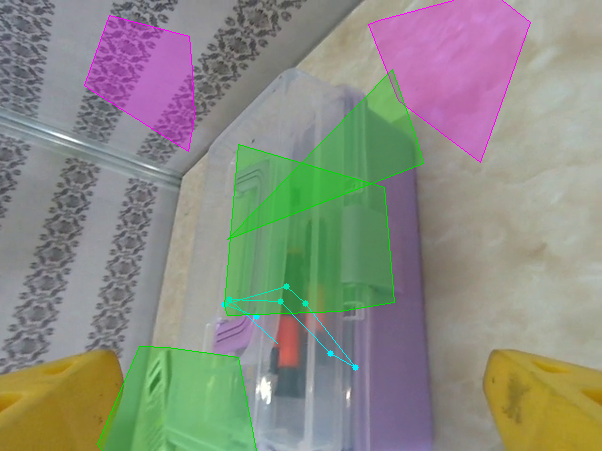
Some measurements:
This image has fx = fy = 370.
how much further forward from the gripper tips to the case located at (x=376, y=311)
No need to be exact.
11 centimeters
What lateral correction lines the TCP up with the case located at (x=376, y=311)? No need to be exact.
right by 5 centimeters
